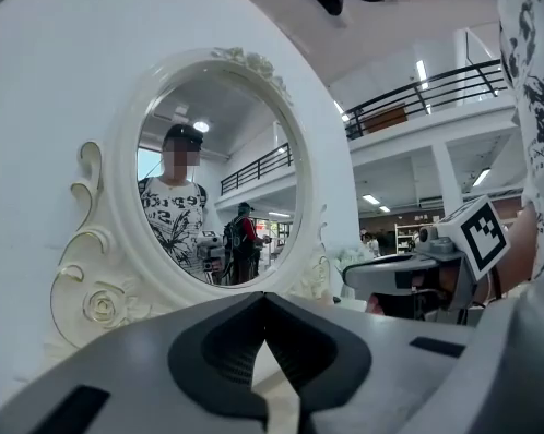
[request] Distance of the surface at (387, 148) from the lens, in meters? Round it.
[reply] 2.33 meters
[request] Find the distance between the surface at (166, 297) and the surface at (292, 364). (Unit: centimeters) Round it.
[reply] 22 centimeters
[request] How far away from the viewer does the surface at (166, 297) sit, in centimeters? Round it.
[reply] 21 centimeters
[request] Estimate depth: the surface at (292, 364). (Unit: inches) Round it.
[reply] 3 inches
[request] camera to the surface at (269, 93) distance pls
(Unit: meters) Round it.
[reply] 0.45 meters
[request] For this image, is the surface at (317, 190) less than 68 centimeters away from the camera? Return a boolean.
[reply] true
